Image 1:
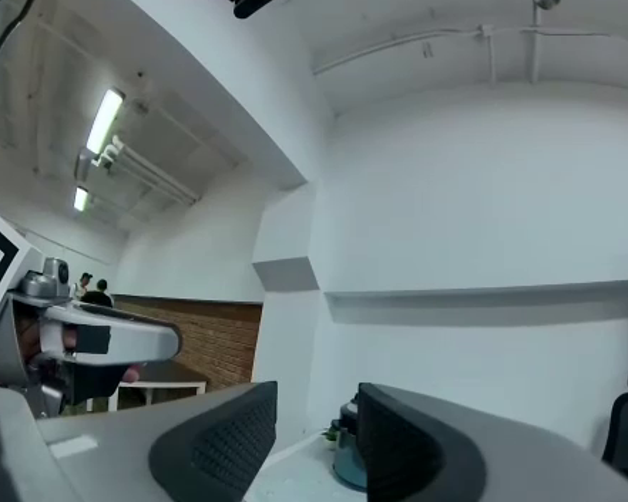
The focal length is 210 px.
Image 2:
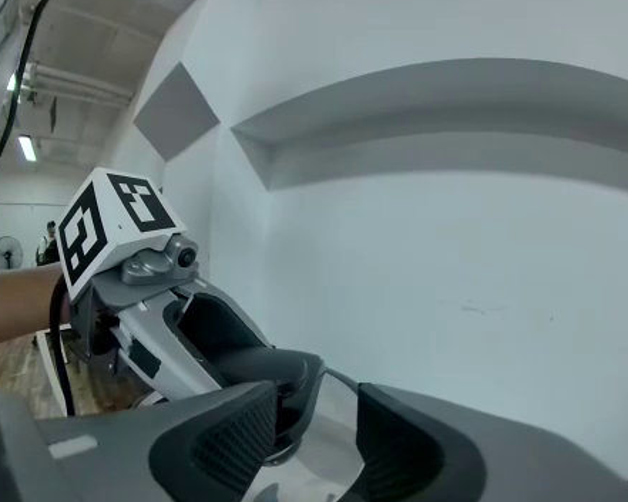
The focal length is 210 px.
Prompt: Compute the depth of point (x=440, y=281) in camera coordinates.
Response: approx. 0.40 m

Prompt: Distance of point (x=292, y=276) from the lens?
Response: approx. 0.60 m

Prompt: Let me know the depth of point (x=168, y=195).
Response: approx. 0.69 m

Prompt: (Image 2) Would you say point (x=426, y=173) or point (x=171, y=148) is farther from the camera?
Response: point (x=171, y=148)

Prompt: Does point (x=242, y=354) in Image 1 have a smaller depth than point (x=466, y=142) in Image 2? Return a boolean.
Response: false

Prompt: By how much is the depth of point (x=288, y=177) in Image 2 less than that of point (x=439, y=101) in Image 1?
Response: 0.65 m

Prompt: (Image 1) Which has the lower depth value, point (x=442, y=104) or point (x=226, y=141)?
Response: point (x=442, y=104)

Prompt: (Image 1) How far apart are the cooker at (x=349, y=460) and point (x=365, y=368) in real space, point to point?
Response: approx. 0.56 m

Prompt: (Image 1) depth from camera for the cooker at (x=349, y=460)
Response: approx. 0.43 m

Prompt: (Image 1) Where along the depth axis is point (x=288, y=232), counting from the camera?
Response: approx. 1.20 m

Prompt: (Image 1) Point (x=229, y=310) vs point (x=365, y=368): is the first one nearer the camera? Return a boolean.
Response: false

